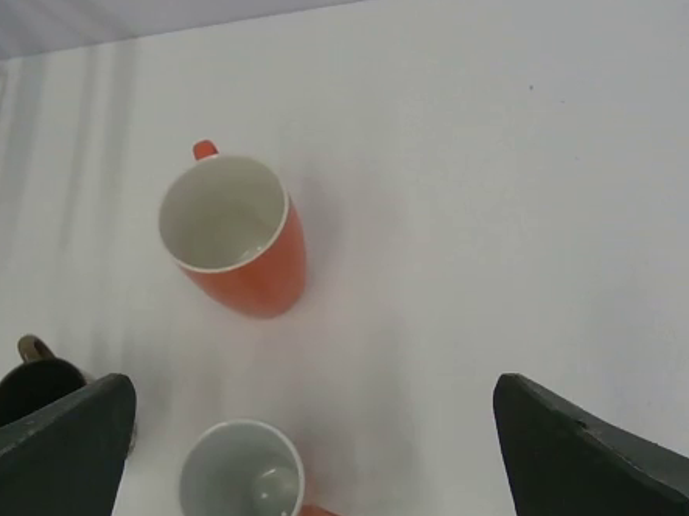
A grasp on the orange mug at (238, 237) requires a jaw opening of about 0.101 metres.
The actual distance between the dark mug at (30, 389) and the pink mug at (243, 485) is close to 0.144 metres.
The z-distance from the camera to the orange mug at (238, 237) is 0.425 metres.
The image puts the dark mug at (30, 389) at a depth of 0.373 metres.
